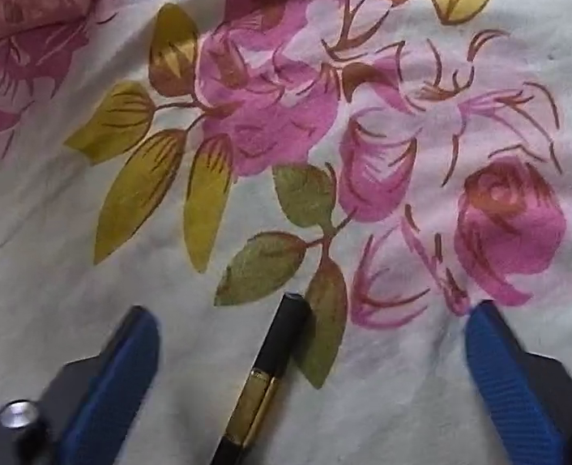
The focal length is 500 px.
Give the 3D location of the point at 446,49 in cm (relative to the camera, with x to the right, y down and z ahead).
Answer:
(5.0, -5.7, 14.3)

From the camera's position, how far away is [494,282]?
4.80 inches

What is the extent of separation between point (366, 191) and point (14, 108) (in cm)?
14.0

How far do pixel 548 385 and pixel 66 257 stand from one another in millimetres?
137

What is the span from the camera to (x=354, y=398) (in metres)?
0.121

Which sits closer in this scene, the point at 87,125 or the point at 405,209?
the point at 405,209

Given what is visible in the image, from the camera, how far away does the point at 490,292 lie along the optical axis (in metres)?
0.122

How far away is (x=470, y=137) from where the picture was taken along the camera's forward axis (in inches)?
5.30

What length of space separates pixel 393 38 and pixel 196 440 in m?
0.134

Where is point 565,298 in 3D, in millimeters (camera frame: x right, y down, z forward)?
(73, 19, 116)

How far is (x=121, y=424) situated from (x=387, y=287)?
0.239 feet

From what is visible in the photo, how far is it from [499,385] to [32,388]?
0.433ft

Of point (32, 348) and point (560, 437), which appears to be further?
point (32, 348)

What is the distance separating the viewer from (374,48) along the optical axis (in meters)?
0.149

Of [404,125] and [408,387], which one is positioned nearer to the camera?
[408,387]

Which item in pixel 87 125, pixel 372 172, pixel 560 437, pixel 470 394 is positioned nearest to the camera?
pixel 560 437

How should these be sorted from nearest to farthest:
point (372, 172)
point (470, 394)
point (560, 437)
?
point (560, 437)
point (470, 394)
point (372, 172)

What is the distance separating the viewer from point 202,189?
14.6cm

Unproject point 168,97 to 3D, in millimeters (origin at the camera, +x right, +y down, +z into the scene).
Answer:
(-39, -44, 158)

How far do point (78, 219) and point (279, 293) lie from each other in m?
0.070

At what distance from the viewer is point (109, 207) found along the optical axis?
15.0 cm

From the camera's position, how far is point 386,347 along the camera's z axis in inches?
4.84

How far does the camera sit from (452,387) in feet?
0.383
